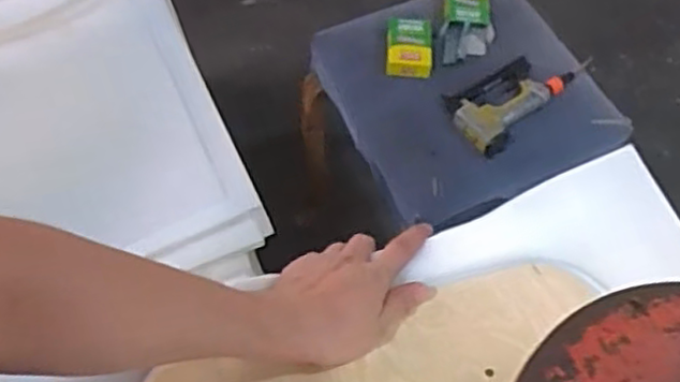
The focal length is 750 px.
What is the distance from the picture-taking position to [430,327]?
2.056 feet

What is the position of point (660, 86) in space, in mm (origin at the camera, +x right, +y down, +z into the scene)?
(992, -322, 2346)

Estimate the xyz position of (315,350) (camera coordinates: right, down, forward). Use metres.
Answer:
(-0.019, 0.124, 0.575)

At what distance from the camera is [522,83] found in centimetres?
132.0

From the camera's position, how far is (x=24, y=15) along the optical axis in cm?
132.2

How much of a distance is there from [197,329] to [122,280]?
0.07 metres

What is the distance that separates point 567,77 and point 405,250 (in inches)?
32.69

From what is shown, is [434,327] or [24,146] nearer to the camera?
[434,327]

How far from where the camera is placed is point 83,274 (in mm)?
455

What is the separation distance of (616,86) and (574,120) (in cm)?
115.2

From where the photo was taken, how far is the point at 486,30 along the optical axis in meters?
1.40

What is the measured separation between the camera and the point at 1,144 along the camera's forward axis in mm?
1292

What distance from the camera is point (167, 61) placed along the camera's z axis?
1.34 metres

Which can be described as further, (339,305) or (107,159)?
(107,159)

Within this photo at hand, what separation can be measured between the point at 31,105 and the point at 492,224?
3.101ft

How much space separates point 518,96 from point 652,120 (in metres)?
1.17

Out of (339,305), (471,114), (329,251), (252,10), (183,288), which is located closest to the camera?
(183,288)

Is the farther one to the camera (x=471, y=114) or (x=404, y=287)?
(x=471, y=114)

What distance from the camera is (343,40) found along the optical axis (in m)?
1.40

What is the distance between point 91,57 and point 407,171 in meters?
0.60

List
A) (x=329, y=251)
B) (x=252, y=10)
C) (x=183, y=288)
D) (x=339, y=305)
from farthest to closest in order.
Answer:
(x=252, y=10) → (x=329, y=251) → (x=339, y=305) → (x=183, y=288)

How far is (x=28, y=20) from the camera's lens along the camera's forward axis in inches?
52.03

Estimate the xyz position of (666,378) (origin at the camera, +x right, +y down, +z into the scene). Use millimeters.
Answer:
(110, 63, 251)
